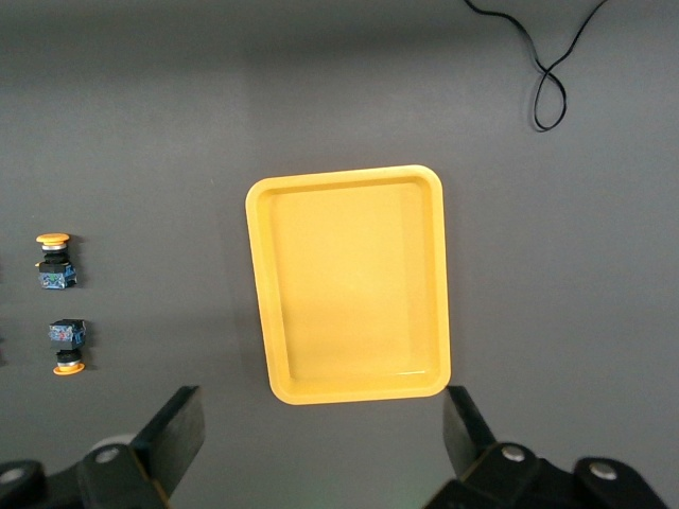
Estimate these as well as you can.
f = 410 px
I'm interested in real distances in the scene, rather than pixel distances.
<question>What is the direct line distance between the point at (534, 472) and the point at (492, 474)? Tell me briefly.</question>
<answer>Around 1.1 cm, point to point.</answer>
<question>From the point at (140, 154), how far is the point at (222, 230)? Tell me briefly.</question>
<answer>The distance is about 15.6 cm.</answer>
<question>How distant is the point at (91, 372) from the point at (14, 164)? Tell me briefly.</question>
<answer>They're about 33.3 cm apart.</answer>
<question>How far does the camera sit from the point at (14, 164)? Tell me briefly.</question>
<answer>Roughly 59.0 cm.</answer>
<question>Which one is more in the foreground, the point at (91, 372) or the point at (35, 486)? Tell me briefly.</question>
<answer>The point at (35, 486), I think.</answer>
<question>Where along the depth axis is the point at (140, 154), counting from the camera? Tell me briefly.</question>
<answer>Roughly 57.8 cm.</answer>
